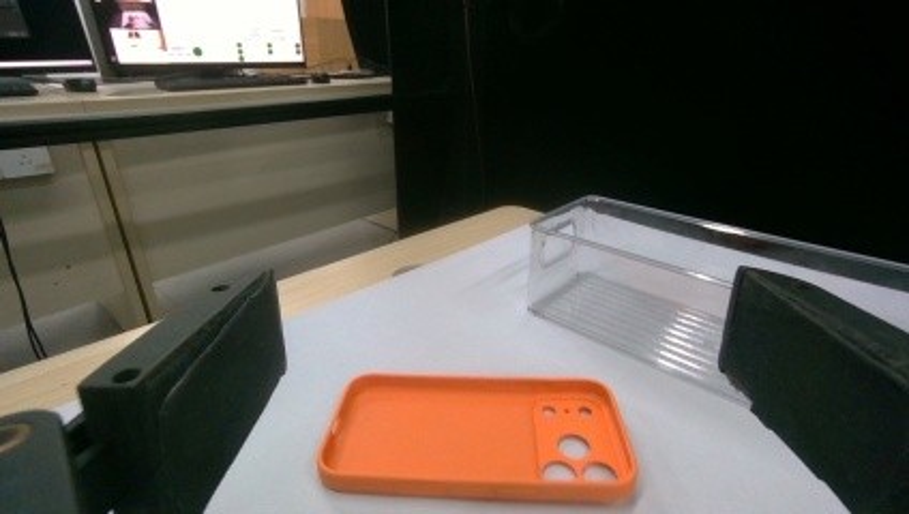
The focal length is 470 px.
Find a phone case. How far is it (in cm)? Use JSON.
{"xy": [434, 435], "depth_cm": 24.2}
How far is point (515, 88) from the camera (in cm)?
123.1
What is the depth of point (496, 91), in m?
1.282
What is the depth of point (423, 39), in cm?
123.5
